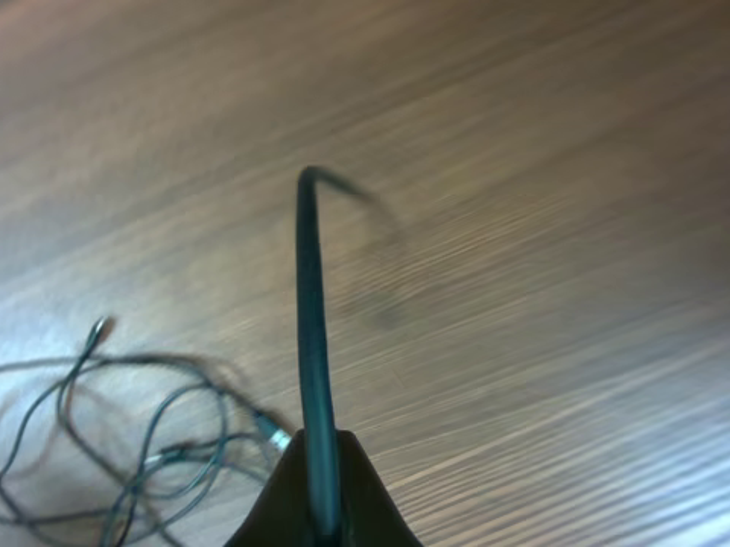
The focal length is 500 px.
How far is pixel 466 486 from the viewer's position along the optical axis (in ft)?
1.206

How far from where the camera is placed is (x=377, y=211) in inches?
15.25

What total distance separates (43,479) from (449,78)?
1.504ft

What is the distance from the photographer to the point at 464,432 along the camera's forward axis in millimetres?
371

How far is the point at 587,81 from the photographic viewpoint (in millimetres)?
391

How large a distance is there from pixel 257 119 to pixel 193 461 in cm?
27.8

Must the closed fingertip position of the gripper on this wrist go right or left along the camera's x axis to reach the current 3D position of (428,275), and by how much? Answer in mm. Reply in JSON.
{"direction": "right", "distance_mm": 55}

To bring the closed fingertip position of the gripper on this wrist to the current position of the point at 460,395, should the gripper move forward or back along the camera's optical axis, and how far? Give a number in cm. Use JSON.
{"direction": "forward", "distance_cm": 27.9}

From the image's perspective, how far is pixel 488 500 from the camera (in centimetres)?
36.6

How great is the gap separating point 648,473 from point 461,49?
34.6 centimetres

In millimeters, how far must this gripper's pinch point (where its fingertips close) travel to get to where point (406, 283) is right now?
291

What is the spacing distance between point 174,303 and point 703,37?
457 mm

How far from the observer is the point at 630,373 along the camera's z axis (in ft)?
1.219

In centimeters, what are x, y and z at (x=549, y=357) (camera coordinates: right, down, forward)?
(13.5, 6.2, 37.4)

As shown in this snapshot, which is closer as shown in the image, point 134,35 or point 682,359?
point 682,359

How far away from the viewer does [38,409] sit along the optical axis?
1.253 feet

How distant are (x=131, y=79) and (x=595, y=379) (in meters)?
0.440

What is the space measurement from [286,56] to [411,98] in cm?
10.9

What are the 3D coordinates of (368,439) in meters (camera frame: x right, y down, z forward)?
(0.002, 0.125, 0.372)

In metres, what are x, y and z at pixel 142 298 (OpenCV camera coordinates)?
(-0.181, 0.020, 0.387)

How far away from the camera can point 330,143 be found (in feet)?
1.291

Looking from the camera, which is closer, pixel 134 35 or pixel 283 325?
pixel 283 325

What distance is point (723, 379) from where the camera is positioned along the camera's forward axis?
0.369 meters

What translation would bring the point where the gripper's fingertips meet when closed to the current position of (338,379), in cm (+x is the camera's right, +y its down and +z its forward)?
(-1.3, 4.6, 28.2)

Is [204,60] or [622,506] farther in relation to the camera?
[204,60]
